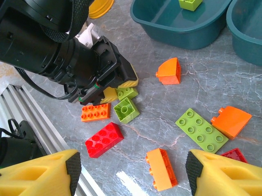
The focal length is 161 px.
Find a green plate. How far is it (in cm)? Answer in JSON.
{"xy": [199, 130], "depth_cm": 21.5}
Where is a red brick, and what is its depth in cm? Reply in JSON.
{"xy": [104, 139], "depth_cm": 26.7}
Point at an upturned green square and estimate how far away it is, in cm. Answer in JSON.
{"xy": [126, 110], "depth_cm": 27.7}
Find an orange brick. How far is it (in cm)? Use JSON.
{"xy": [162, 169], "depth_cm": 19.9}
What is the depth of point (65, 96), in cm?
22.1
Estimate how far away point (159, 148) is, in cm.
21.0
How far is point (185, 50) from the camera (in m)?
0.282
